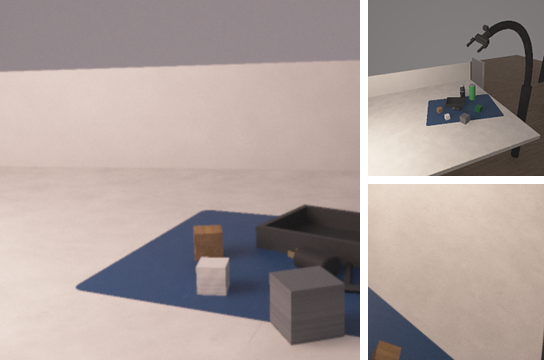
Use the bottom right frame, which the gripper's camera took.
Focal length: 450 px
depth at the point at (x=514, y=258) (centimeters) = 91.6
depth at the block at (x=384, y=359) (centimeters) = 60.0
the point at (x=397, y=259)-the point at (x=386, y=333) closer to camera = point at (x=386, y=333)
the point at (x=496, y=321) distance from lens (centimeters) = 78.0
